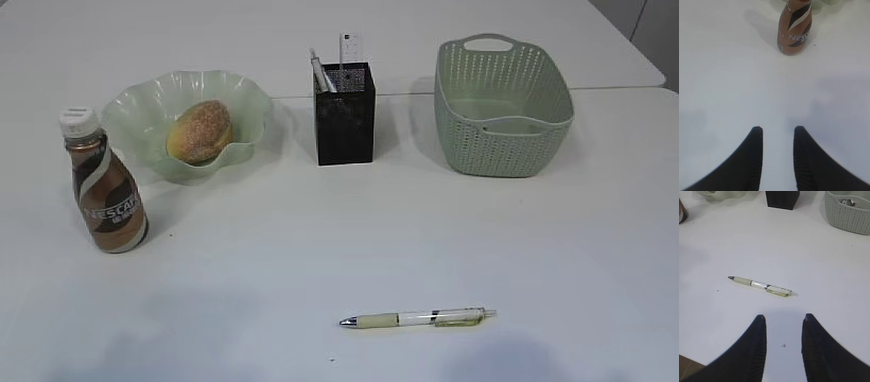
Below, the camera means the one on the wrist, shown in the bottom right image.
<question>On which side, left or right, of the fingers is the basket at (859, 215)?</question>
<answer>right</answer>
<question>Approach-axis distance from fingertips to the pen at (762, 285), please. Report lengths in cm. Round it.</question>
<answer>~25cm</answer>
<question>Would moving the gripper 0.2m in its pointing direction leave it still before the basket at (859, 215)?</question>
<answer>yes</answer>
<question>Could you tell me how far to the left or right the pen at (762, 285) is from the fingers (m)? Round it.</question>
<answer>0.04m to the left</answer>
